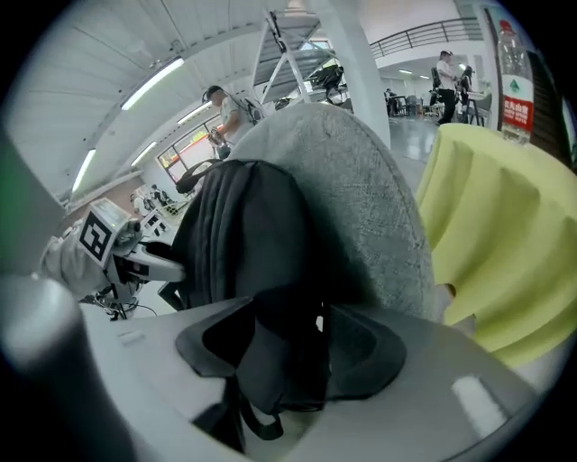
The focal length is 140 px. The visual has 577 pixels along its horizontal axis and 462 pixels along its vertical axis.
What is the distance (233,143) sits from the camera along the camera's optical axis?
136.4cm

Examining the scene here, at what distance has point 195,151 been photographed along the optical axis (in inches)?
174.82

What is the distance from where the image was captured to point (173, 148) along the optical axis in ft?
13.19

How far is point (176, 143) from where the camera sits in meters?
3.97

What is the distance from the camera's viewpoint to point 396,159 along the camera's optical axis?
1.07 metres

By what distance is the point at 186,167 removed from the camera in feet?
15.09

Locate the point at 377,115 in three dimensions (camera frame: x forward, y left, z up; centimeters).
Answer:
(87.8, -80.0, 104.0)

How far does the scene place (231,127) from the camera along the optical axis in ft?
4.02

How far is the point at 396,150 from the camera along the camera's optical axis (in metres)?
1.15

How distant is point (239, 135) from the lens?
1.32 metres
